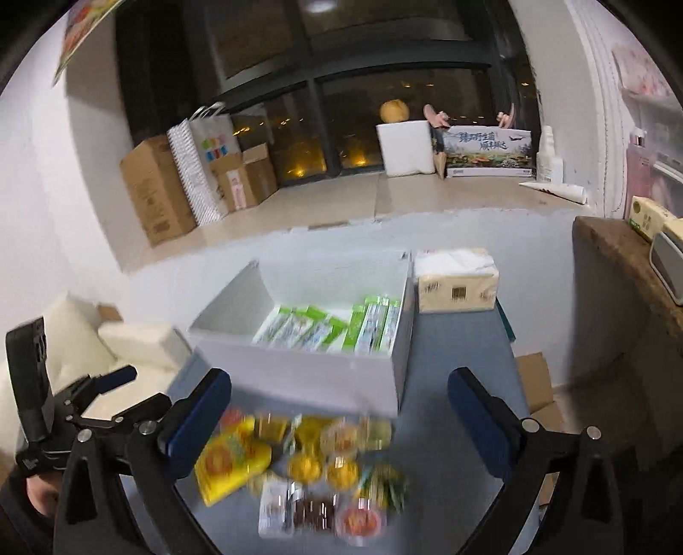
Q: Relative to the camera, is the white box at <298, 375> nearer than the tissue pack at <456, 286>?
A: Yes.
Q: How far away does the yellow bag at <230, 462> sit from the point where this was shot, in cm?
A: About 25.2 centimetres.
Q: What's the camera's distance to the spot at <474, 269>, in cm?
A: About 35.5 centimetres.
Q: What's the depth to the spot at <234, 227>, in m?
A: About 0.684 metres.
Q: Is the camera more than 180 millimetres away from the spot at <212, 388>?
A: No.
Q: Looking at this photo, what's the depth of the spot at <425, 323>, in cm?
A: About 41.1 centimetres.
